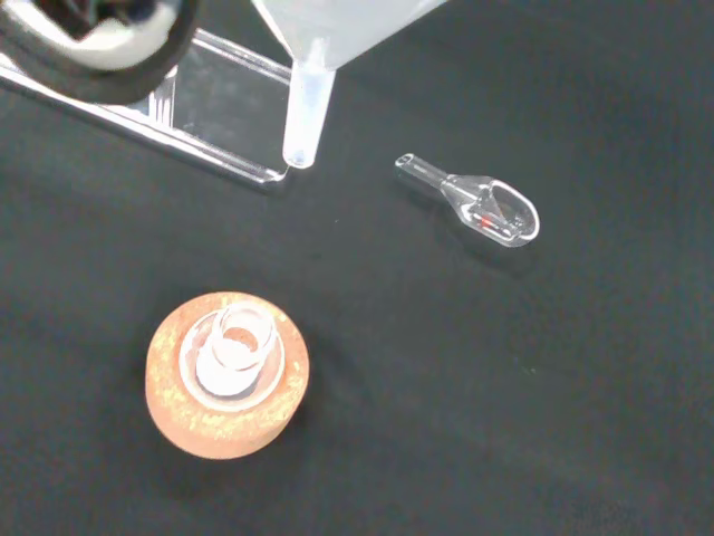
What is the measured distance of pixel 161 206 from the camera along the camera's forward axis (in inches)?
15.99

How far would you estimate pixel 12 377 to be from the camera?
33.4 cm

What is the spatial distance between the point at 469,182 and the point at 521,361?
4.97 inches

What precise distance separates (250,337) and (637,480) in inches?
9.80

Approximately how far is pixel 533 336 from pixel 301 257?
0.157 meters

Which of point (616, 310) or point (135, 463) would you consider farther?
point (616, 310)

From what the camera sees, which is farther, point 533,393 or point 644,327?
point 644,327

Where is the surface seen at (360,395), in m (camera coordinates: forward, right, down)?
(0.382, 0.000, 0.071)

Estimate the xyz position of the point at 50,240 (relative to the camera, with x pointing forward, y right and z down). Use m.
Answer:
(0.375, -0.169, -0.016)

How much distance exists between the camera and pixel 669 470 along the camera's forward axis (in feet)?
1.368

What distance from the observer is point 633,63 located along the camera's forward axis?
62.7 cm

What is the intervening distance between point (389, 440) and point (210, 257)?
0.482 ft

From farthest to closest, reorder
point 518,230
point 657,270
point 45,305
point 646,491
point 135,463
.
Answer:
point 657,270
point 518,230
point 646,491
point 45,305
point 135,463

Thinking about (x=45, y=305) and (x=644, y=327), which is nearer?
(x=45, y=305)

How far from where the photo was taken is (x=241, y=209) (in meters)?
0.422

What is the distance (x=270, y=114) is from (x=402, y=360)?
0.632 feet

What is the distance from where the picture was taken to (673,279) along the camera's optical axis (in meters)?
0.501

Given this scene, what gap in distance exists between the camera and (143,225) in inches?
15.60

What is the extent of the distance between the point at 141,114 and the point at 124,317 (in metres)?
0.143

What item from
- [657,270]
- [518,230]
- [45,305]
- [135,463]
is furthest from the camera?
[657,270]

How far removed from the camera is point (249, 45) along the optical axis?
19.52 inches

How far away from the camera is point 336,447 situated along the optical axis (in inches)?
14.28

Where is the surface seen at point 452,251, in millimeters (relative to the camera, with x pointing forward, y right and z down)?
(453, 61, -12)
